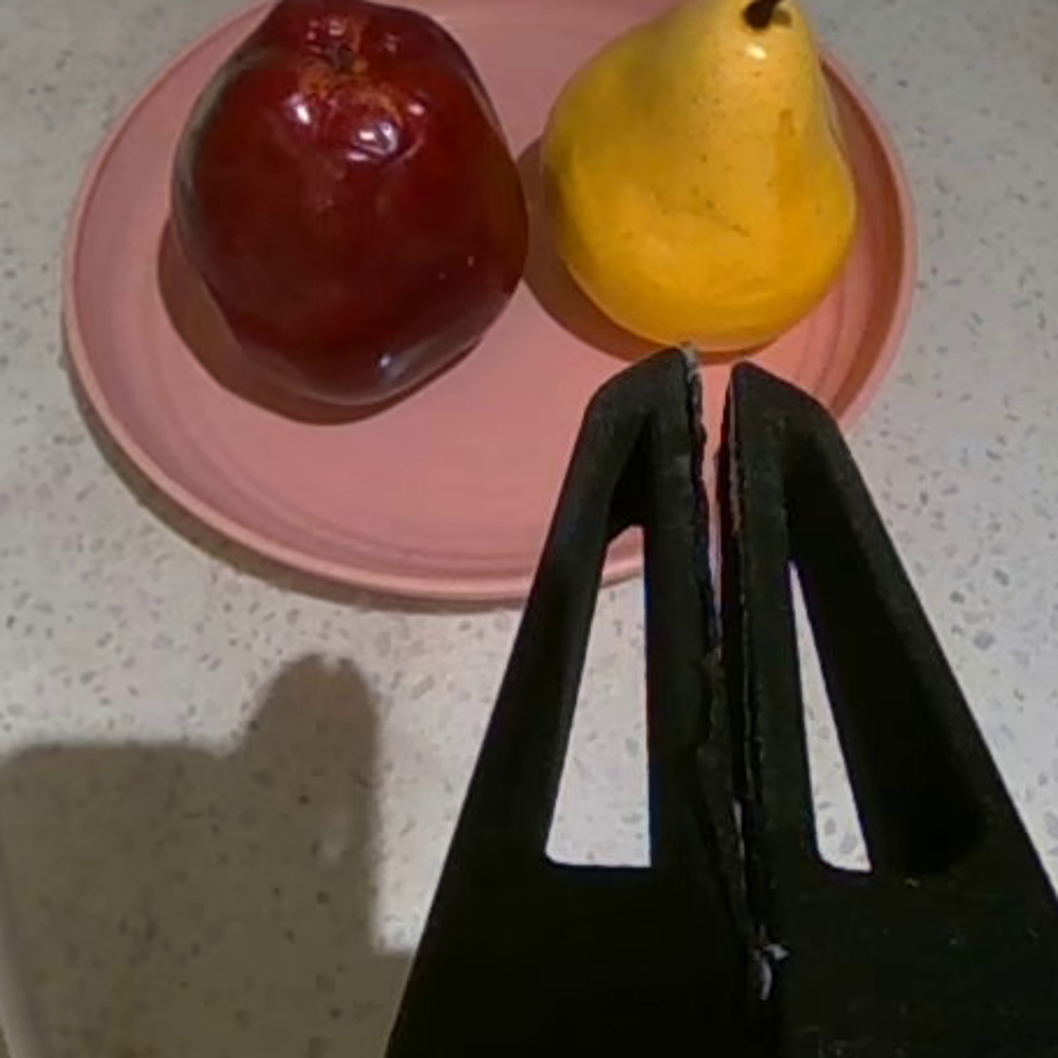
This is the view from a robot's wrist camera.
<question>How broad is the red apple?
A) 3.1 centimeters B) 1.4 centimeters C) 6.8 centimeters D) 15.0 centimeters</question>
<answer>C</answer>
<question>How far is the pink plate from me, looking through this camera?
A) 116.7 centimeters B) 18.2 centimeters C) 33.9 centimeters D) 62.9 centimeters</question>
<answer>C</answer>
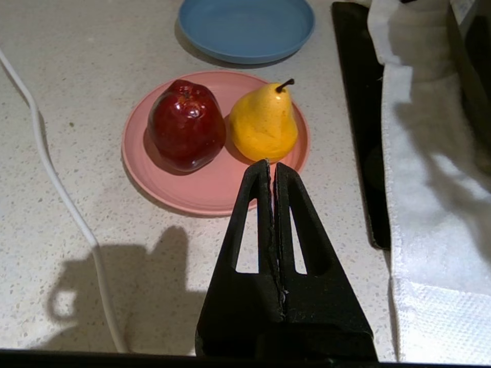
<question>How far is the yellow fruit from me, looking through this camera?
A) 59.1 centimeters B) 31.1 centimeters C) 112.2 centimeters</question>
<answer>B</answer>
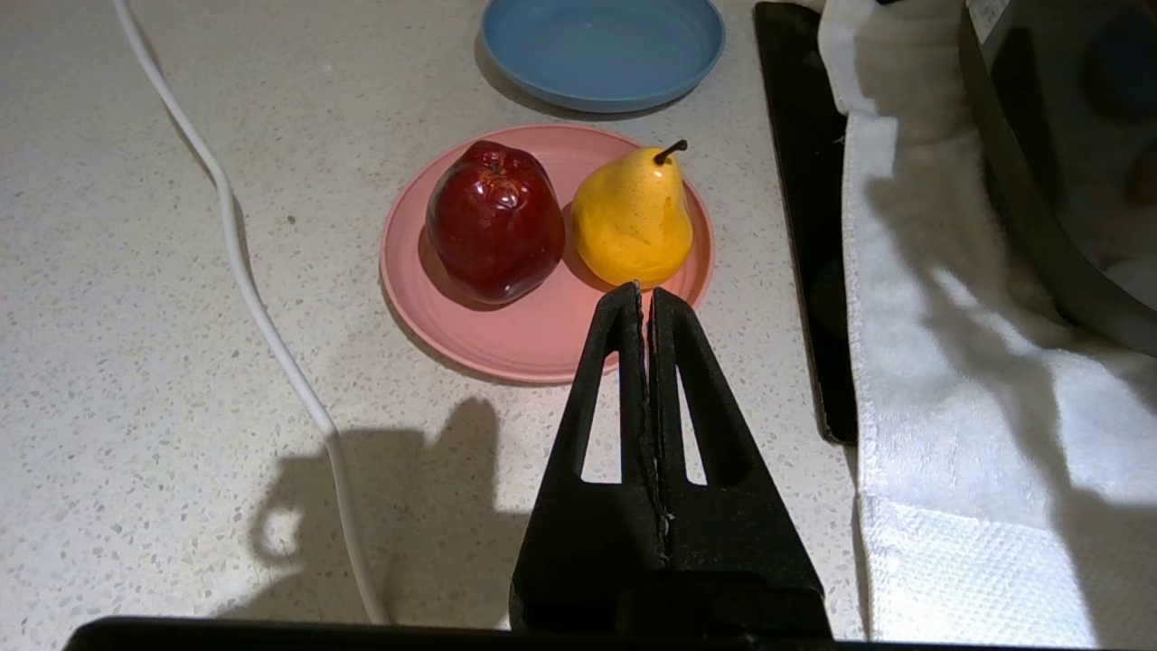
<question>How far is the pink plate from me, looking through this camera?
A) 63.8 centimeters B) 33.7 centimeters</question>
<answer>B</answer>
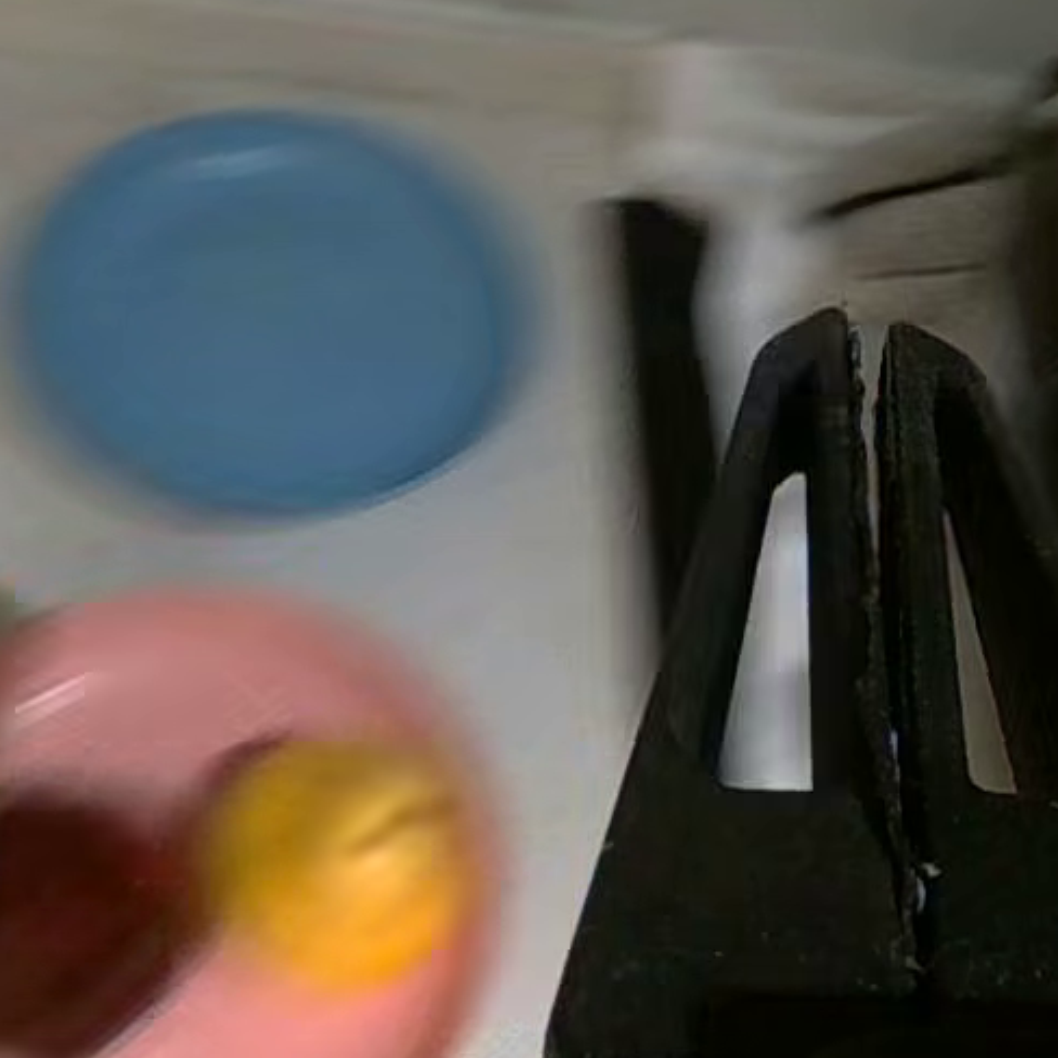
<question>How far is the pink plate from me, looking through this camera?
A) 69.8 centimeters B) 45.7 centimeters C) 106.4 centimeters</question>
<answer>B</answer>
